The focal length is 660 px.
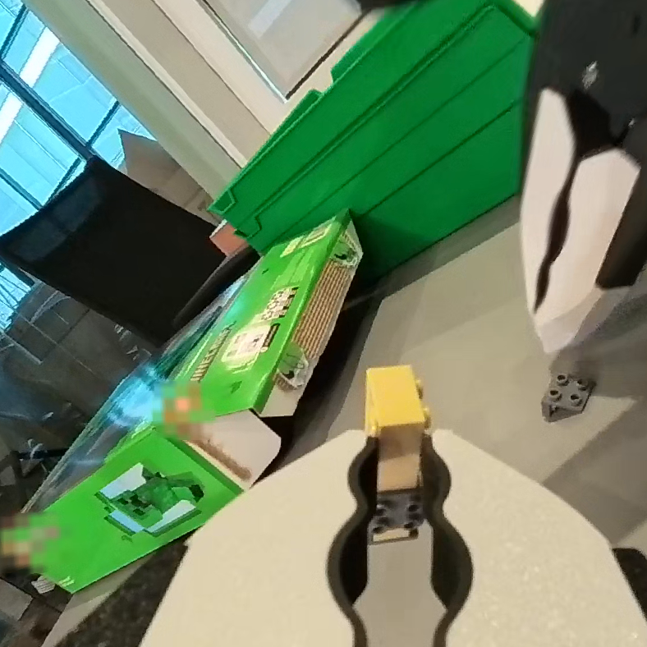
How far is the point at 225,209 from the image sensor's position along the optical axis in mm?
586

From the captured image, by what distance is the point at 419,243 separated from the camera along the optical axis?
0.536 metres

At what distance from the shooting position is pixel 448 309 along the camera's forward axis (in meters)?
0.419

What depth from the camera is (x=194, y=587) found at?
0.084 m

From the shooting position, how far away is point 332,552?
8.9 centimetres

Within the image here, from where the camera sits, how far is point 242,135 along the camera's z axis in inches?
176.68
